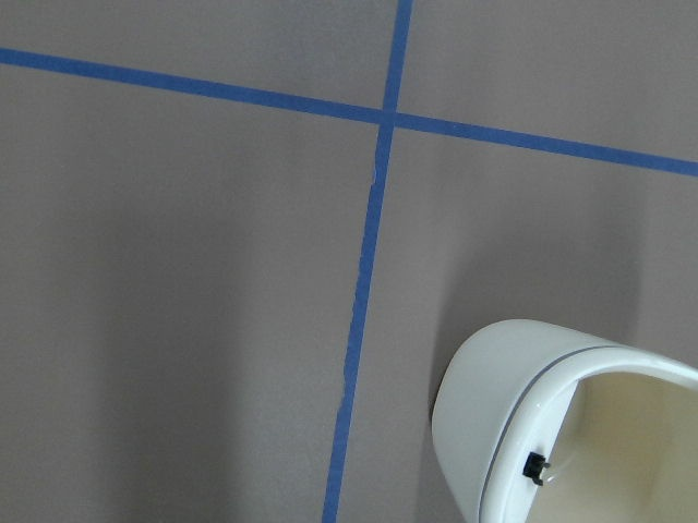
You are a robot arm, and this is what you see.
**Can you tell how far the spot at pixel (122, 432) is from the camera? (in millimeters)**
344 millimeters

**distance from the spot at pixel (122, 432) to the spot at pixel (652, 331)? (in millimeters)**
386 millimeters

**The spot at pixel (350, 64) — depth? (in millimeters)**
346 millimeters

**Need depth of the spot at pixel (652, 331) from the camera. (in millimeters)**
373 millimeters

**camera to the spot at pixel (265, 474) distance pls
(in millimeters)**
354 millimeters

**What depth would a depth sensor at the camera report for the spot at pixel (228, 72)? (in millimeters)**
339 millimeters

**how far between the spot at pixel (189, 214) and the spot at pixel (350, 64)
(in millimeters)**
150 millimeters

